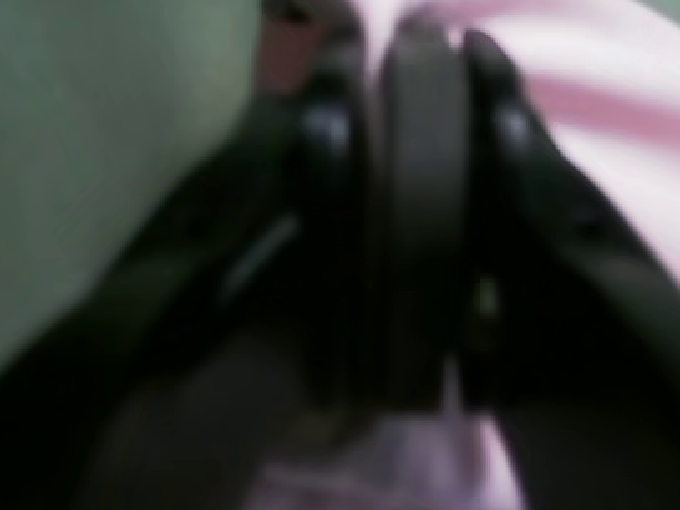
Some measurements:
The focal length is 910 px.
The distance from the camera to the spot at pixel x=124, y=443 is 0.065 meters.
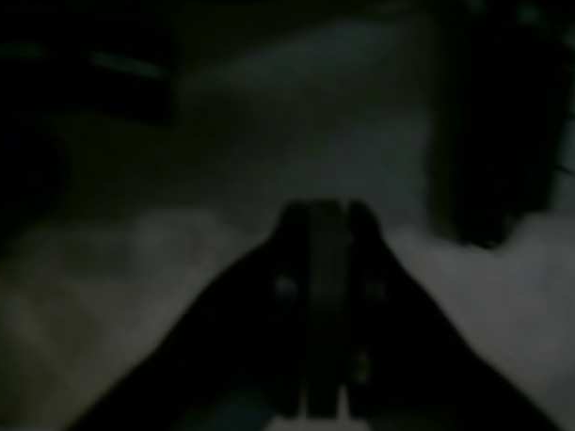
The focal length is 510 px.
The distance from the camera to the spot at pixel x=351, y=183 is 0.722 meters.
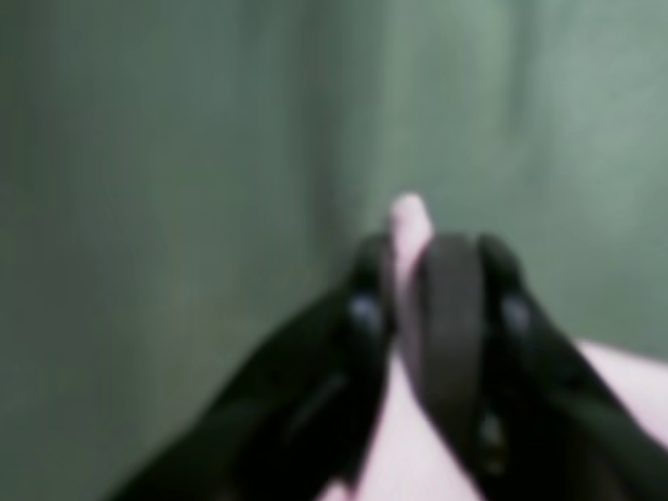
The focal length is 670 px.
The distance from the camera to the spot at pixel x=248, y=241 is 0.130 meters.
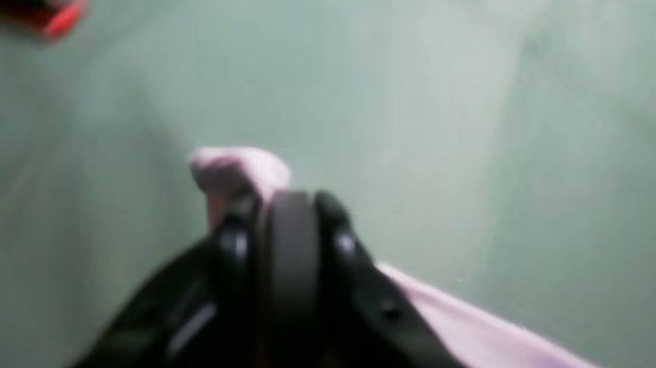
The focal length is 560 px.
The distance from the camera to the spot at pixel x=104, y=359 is 0.070 meters.
